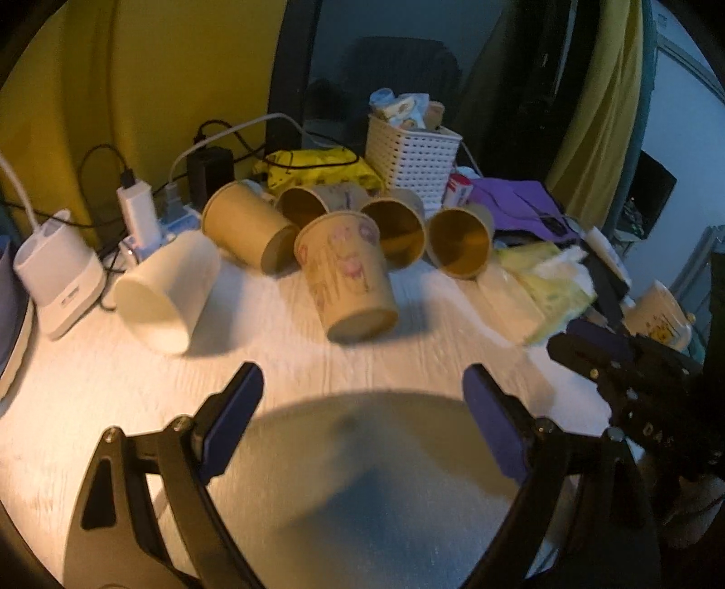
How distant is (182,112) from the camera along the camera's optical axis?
186 mm

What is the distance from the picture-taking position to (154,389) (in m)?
0.150

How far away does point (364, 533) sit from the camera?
0.374ft

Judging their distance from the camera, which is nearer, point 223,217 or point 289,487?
point 289,487

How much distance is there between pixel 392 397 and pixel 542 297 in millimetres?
156

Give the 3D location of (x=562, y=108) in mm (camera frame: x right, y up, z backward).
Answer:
(656, 605, -570)

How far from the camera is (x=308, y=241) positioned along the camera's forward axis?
0.672ft

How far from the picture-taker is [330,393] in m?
0.179

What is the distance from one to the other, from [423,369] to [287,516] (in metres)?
0.142

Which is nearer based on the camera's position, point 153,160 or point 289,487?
point 289,487

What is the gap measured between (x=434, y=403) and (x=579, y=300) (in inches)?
7.40

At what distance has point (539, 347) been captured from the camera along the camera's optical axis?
0.760ft

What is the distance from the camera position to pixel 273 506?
4.63 inches

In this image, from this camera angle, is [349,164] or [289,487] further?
[349,164]

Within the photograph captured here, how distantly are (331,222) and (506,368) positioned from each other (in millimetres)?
189

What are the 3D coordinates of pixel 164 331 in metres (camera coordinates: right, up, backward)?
(-0.146, -0.028, -0.168)

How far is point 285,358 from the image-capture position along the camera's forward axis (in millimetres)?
193
